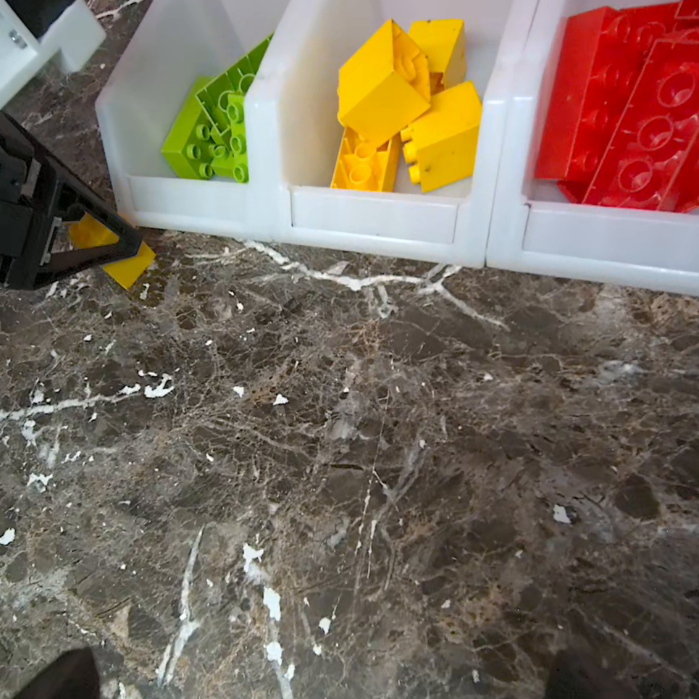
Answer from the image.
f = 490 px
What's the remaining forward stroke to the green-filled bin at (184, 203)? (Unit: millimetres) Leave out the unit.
257
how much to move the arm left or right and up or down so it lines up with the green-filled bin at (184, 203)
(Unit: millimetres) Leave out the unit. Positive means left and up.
(79, 53)
